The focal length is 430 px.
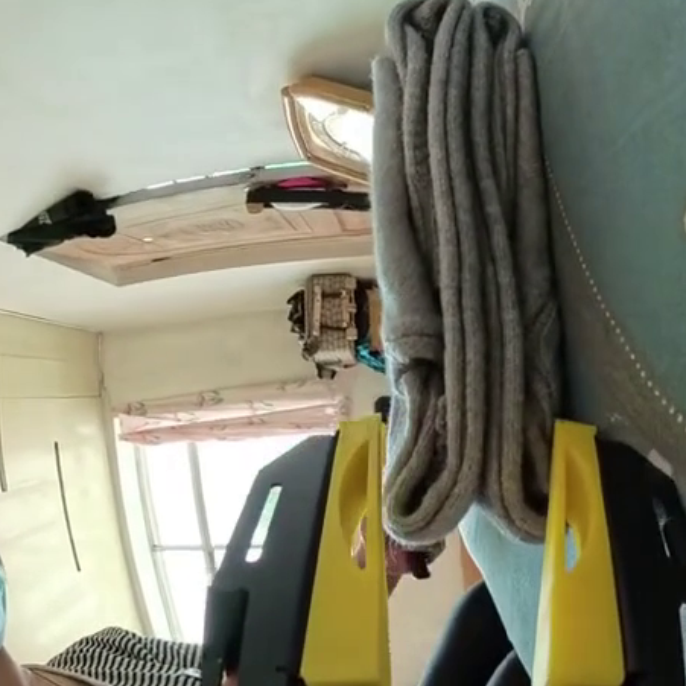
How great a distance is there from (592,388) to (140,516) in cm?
504.1

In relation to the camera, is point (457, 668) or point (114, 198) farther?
point (114, 198)

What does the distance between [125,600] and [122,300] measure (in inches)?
120.84

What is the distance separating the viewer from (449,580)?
3.587m

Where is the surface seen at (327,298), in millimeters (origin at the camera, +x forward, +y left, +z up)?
(3040, 111, 309)

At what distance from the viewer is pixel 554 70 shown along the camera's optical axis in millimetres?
211

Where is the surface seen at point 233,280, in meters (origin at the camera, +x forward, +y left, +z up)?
(3.198, 0.813, 0.469)

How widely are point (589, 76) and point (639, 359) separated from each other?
0.145m

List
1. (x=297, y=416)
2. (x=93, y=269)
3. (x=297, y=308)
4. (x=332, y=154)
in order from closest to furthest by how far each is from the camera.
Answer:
(x=332, y=154), (x=93, y=269), (x=297, y=308), (x=297, y=416)

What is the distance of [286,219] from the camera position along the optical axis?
7.589 ft

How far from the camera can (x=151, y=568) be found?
13.702 feet

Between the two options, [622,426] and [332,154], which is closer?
[622,426]

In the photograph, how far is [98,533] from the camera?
12.392 feet

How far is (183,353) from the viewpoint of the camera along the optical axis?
409.4 centimetres

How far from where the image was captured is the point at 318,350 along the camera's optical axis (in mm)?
3028

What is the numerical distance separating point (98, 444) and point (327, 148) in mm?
3939

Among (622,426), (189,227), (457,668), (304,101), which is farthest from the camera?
(189,227)

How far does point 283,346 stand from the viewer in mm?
3954

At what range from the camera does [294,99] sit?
1157 mm

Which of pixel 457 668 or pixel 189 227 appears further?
pixel 189 227

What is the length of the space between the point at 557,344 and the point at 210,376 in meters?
4.079

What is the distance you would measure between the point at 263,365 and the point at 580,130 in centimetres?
388.3

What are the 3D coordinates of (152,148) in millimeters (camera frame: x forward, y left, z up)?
(1454, 707, 707)
